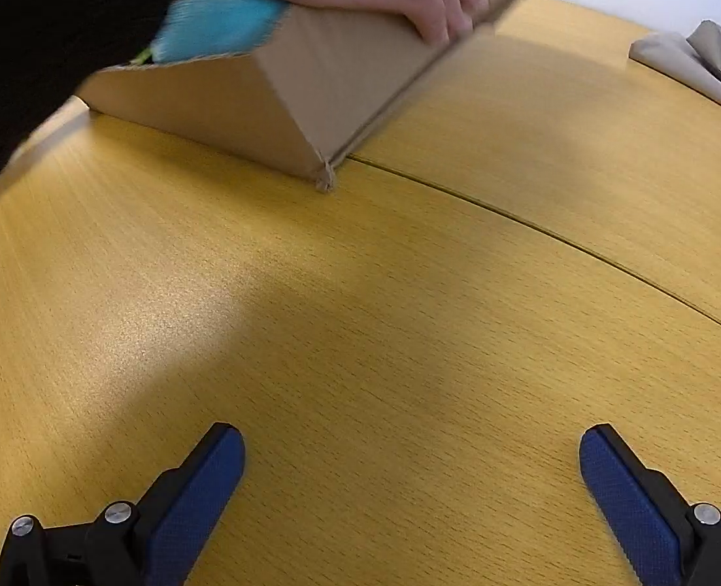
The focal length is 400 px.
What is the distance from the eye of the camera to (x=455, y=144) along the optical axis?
20.6 cm

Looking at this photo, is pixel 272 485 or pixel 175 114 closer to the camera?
pixel 272 485

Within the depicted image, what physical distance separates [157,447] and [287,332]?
0.063 meters

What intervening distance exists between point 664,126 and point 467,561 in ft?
1.040

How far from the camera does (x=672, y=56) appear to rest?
0.297 m

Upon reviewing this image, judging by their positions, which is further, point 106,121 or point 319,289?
point 106,121

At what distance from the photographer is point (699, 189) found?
0.567 ft

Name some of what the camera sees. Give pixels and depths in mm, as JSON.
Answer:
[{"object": "bare wood-grain desk", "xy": [392, 317], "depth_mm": 139}, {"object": "corrugated cardboard box", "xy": [320, 81], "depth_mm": 151}]

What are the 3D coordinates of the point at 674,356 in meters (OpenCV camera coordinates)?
(0.115, 0.023, 0.113)

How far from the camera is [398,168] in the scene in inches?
7.65

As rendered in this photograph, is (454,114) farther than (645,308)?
Yes

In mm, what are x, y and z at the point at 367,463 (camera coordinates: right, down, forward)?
(1, 49, 108)

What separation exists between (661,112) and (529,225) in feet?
0.749

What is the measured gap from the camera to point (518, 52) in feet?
1.031

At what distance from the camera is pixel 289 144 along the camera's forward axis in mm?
171

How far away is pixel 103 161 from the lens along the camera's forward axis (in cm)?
25.6

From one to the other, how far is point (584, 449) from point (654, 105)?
319 mm

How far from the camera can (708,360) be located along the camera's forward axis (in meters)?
0.109
